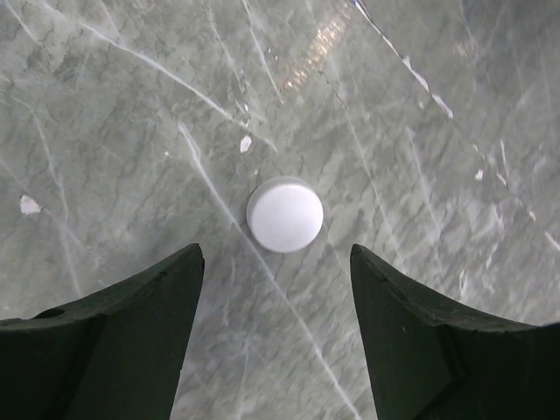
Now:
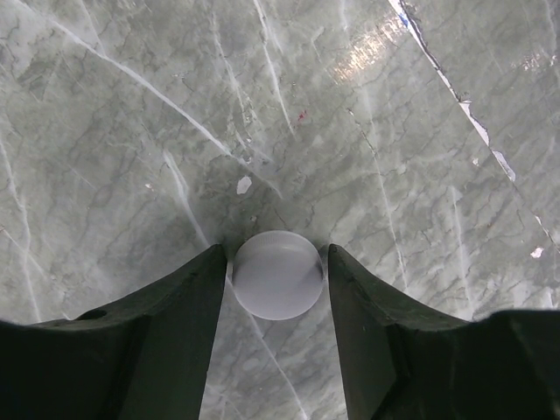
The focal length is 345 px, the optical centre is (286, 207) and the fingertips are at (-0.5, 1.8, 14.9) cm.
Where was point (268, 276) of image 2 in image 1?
[275, 215]
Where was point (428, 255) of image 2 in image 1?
[397, 187]
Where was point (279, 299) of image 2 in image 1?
[286, 235]
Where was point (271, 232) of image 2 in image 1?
[271, 181]
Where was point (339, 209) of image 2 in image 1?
[323, 156]
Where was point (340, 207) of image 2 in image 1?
[324, 154]
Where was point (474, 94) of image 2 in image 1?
[412, 52]
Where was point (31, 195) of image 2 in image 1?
[68, 173]
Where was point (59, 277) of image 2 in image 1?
[95, 246]
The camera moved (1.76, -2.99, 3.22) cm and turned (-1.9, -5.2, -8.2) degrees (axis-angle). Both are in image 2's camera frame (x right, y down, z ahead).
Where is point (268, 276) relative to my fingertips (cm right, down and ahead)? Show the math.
In image 1: (275, 215)
Lens distortion: small
With the camera's turn undone = (275, 215) rotated by (1.9, 5.2, 8.2) degrees = (306, 204)
Disparity in y = 204 − 276 = -72 px
Pixels from centre = 204 − 207 = -3 px
Depth = (focal length × move down − pixels from centre × move ahead) ÷ disparity = (345 × (-2.99) − (-3) × 3.22) ÷ (-72) = (-1031.55 − (-9.66)) ÷ (-72) = -1021.89 ÷ (-72) = 14.2 cm
Right of the camera = (x − centre x) × depth ÷ focal length = (268 − 286) × 14.2 ÷ 345 = -0.7 cm
Down from the camera = (y − centre y) × depth ÷ focal length = (276 − 207) × 14.2 ÷ 345 = 2.8 cm
Offset = (right, down, depth) − fingertips = (-0.7, 2.8, 14.2) − (-0.5, 1.8, 14.9) = (-0.2, 1.0, -0.7) cm
Is that point where the fingertips would close? yes
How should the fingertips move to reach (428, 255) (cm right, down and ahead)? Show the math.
In image 1: (397, 187)
Lens distortion: small
With the camera's turn undone = (397, 187) rotated by (1.9, 5.2, 8.2) degrees = (435, 194)
Disparity in y = 194 − 255 = -61 px
Pixels from centre = 194 − 207 = -13 px
Depth = (focal length × move down − pixels from centre × move ahead) ÷ disparity = (345 × (-2.99) − (-13) × 3.22) ÷ (-61) = (-1031.55 − (-41.86)) ÷ (-61) = -989.69 ÷ (-61) = 16.2 cm
Right of the camera = (x − centre x) × depth ÷ focal length = (428 − 286) × 16.2 ÷ 345 = 6.7 cm
Down from the camera = (y − centre y) × depth ÷ focal length = (255 − 207) × 16.2 ÷ 345 = 2.3 cm
Offset = (right, down, depth) − fingertips = (6.7, 2.3, 16.2) − (-0.5, 1.8, 14.9) = (7.2, 0.5, 1.3) cm
Is that point where the fingertips would close? no
